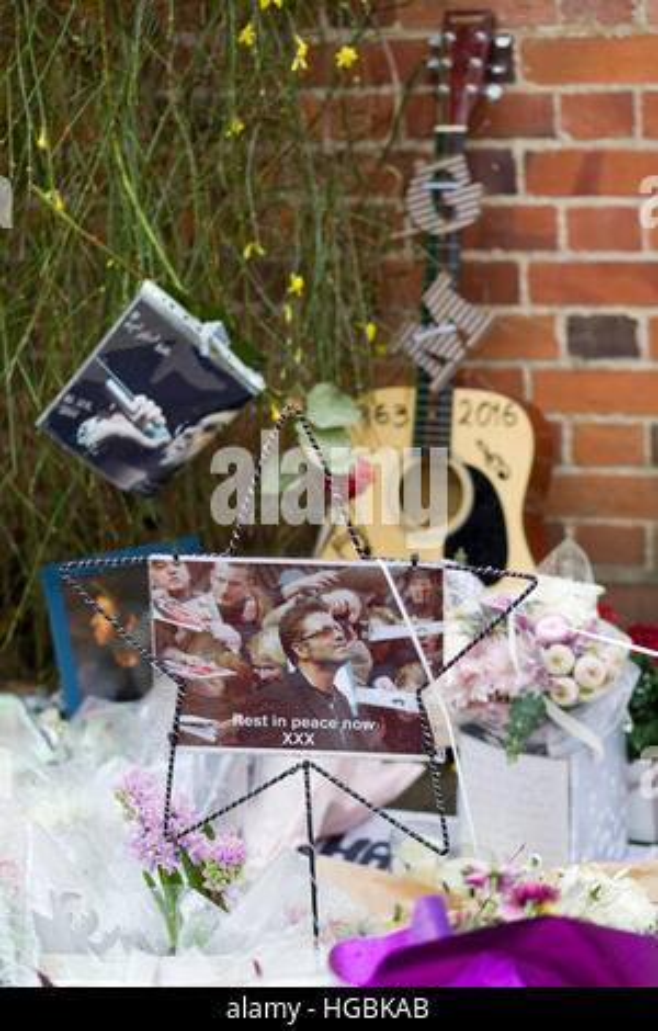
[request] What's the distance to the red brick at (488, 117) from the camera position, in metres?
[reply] approx. 2.981 metres
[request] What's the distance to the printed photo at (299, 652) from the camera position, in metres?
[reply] approx. 1.971 metres
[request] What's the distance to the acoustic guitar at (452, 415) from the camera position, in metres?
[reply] approx. 2.917 metres
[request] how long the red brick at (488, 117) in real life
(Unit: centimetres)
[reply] approx. 21.5 centimetres
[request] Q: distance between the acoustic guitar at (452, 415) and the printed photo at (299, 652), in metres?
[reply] approx. 1.005 metres
